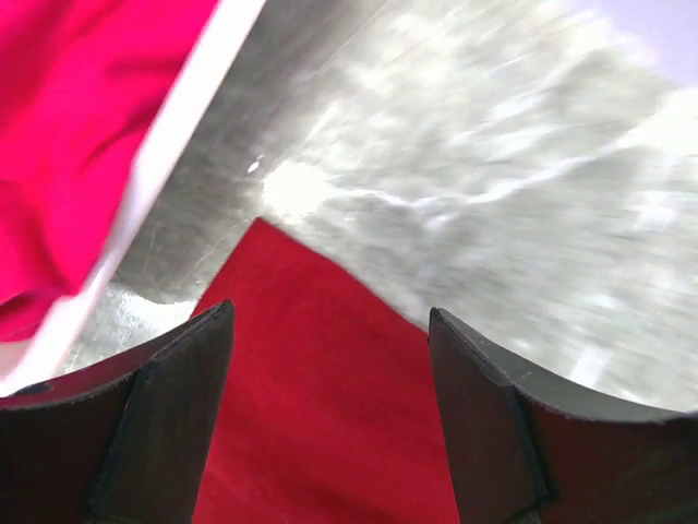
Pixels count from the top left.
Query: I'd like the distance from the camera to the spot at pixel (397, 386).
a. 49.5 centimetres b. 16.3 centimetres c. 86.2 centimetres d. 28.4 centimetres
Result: d.
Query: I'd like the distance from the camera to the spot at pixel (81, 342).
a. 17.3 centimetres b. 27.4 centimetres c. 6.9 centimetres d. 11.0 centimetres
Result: b.
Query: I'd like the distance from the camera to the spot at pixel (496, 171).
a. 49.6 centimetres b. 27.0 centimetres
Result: b.
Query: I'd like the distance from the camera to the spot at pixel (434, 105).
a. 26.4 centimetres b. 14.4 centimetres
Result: a.
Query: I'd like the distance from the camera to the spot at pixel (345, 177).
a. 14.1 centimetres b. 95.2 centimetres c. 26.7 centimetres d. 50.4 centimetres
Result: c.
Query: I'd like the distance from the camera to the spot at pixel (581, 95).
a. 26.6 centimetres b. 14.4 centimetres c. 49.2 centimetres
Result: a.
